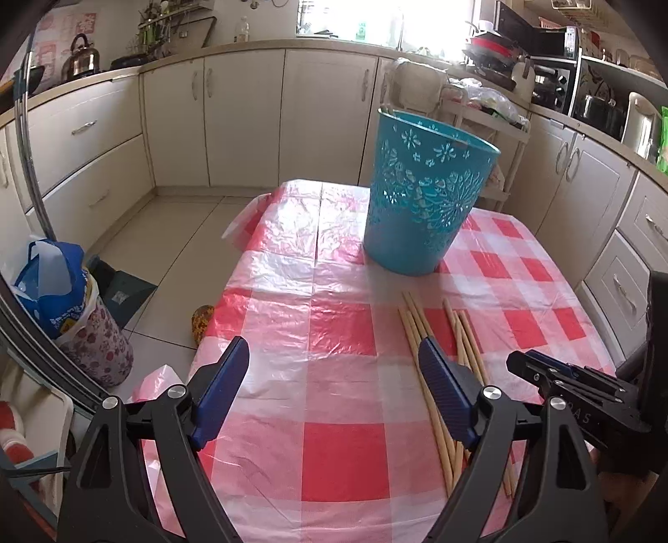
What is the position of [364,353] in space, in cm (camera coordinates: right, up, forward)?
(2.6, -6.7, 20.0)

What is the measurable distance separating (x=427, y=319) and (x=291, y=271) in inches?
5.68

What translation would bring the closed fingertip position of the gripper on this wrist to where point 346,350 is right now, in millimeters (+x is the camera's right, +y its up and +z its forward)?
(12, -29, 70)

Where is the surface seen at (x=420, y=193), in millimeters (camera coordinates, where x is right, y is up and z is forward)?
(77, 69, 209)

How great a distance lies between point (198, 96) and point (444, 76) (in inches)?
40.28

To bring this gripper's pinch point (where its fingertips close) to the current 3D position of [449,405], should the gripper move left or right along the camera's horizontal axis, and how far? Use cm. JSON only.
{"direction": "right", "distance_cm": 4.3}

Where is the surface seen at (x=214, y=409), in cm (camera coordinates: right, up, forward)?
(-4.0, -4.7, 7.2)

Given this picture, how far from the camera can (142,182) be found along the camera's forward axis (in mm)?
1019

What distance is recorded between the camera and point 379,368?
0.630ft

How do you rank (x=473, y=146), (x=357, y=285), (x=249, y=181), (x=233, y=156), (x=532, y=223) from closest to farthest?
1. (x=473, y=146)
2. (x=357, y=285)
3. (x=532, y=223)
4. (x=233, y=156)
5. (x=249, y=181)

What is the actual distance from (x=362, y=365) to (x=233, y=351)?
0.12 m

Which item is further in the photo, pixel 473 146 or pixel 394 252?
pixel 394 252

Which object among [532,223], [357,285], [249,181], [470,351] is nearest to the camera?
[470,351]

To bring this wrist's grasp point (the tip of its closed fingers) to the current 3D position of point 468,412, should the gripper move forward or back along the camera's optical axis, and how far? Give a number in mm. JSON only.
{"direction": "back", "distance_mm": 65}

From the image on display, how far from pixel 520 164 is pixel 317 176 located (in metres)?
0.98

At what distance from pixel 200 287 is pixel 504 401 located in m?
0.87

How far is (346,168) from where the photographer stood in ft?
3.60

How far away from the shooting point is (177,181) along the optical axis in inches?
44.68

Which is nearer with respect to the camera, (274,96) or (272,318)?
(272,318)

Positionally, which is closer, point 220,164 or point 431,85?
point 431,85

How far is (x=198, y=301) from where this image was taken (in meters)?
0.74

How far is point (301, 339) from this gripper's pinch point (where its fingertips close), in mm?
78

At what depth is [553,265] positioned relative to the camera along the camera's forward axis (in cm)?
34.0

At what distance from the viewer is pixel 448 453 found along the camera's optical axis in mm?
137

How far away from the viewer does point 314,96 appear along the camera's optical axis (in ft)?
2.87

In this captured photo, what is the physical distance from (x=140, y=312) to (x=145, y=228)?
0.53m

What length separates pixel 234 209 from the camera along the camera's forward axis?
114.0 centimetres
